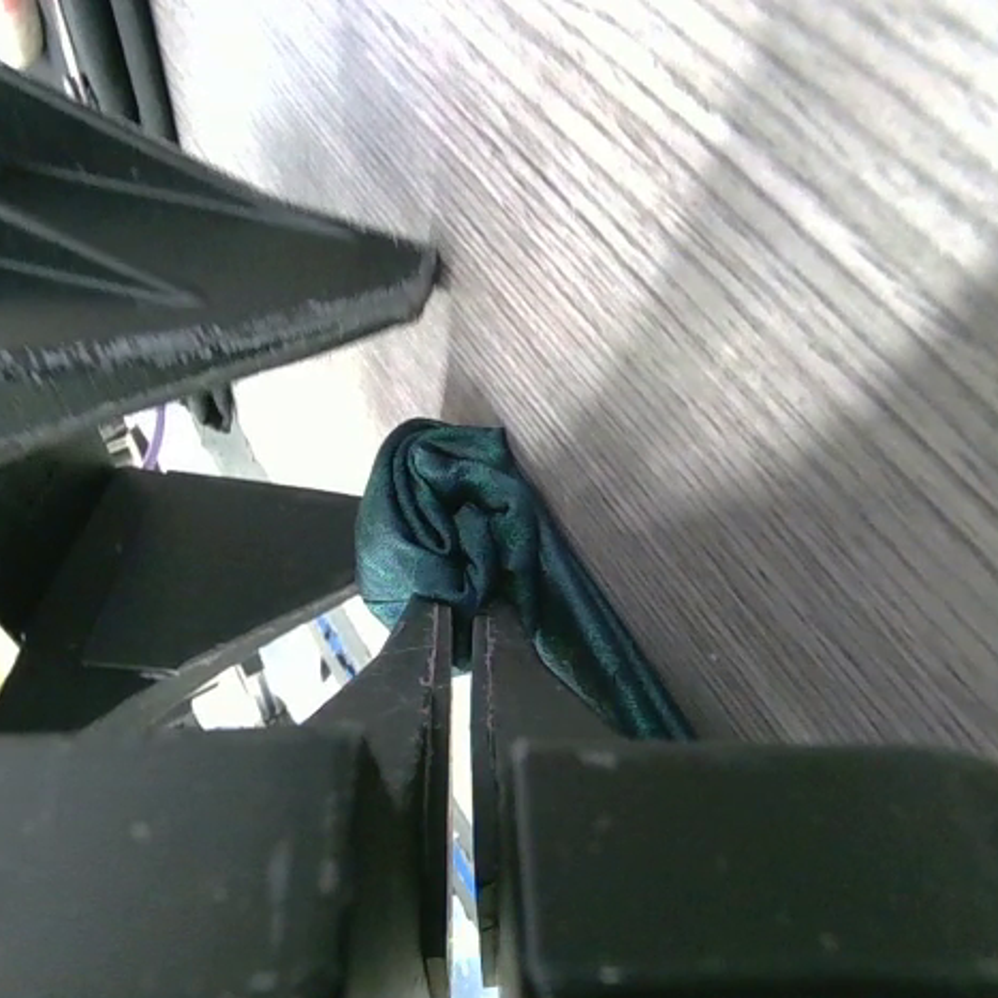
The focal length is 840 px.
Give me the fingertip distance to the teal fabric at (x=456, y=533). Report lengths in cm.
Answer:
1.8 cm
